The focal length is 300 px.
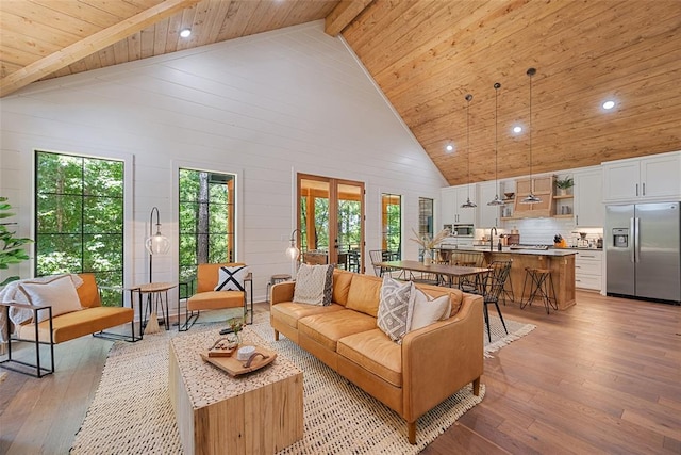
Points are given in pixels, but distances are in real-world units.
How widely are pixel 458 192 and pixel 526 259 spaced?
3.46 metres

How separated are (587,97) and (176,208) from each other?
275 inches

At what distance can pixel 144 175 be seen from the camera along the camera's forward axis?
4184 millimetres

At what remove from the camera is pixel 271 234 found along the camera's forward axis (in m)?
5.38

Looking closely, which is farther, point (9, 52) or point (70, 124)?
point (70, 124)

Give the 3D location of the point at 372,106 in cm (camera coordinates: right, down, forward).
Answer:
(75, -281, 692)

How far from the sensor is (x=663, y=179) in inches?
205

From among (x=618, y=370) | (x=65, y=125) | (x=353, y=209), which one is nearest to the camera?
(x=618, y=370)

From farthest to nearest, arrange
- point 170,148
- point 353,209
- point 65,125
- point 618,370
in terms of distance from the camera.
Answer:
point 353,209
point 170,148
point 65,125
point 618,370

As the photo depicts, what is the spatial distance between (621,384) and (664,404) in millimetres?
291

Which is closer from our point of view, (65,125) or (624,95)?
(65,125)

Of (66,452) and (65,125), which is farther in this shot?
(65,125)

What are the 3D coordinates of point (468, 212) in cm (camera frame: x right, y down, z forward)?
(355, -41, 827)

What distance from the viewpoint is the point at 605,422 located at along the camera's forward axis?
6.65 feet

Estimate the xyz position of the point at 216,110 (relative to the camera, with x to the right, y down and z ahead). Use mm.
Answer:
(-1985, -1874, 4789)

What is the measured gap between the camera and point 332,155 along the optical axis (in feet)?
20.4

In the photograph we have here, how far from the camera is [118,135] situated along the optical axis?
4.02m

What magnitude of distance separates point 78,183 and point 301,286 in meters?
3.21

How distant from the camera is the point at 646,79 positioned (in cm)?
452

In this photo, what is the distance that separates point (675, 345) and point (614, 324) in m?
0.74

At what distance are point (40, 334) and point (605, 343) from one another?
5752 mm

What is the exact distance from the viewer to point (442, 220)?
882 centimetres

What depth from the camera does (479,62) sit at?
17.6ft
